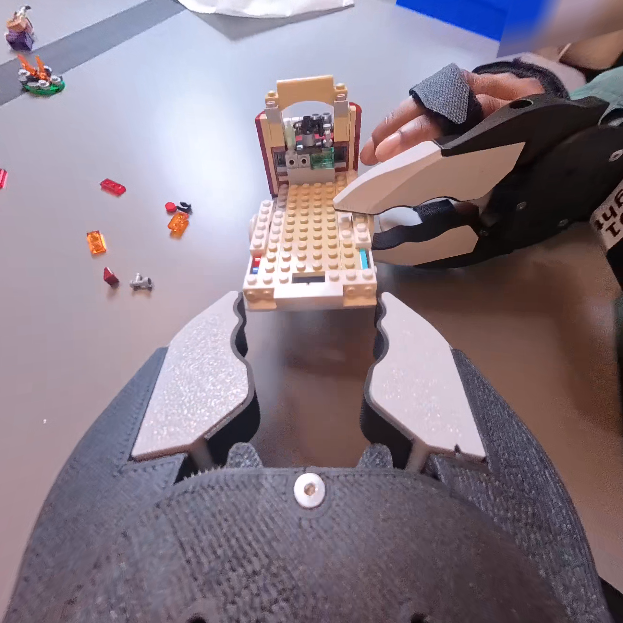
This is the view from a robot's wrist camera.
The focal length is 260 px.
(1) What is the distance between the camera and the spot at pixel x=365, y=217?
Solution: It's 14.6 cm away.
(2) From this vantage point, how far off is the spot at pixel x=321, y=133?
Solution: Somewhere near 15.3 cm.
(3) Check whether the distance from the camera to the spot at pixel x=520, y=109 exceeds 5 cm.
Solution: yes
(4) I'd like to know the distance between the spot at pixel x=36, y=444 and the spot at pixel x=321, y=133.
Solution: Somewhere around 22.3 cm.
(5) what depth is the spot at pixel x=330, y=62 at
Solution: About 34.0 cm.
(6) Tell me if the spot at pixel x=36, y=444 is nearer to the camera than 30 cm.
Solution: yes
